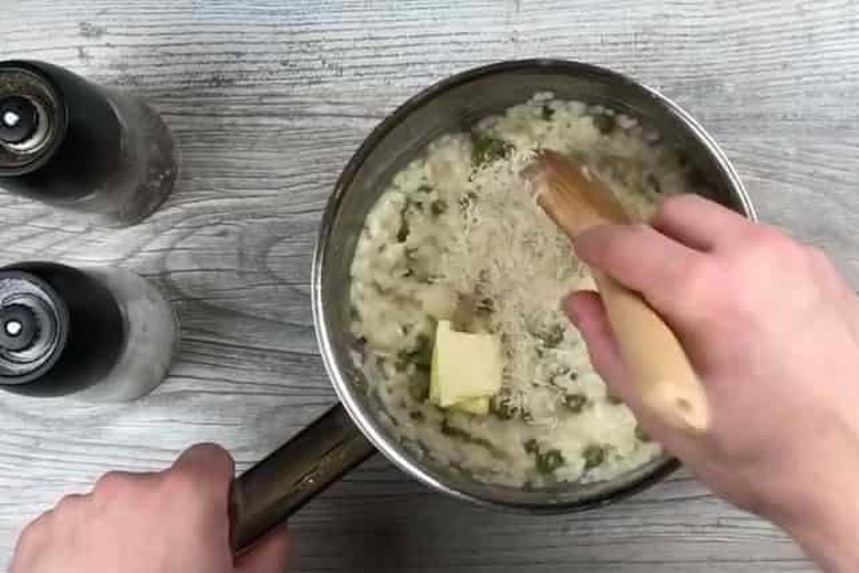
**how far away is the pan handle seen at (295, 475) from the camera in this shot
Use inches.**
Around 29 inches

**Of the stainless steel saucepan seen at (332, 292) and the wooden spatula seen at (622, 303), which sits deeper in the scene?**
The stainless steel saucepan

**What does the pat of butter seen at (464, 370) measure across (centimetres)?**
Around 3 centimetres

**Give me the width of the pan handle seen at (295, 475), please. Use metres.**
Around 0.03 metres

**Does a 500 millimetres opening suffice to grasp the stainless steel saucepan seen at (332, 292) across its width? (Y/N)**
Y

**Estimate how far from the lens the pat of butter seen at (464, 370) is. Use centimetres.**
Around 79 centimetres

